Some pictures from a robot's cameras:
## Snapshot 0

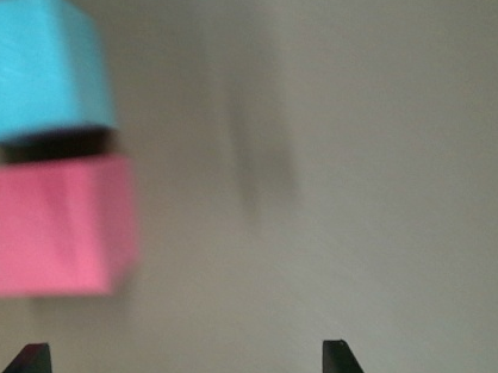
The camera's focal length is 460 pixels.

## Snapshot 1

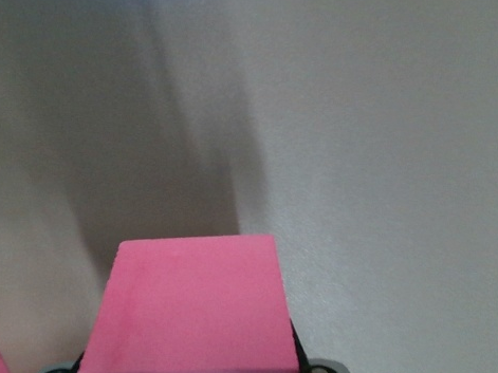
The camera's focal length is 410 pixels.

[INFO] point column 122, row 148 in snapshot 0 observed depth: 0.264 metres
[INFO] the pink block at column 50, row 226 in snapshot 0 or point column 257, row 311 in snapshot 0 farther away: point column 257, row 311 in snapshot 0
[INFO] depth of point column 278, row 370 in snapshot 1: 0.107 metres
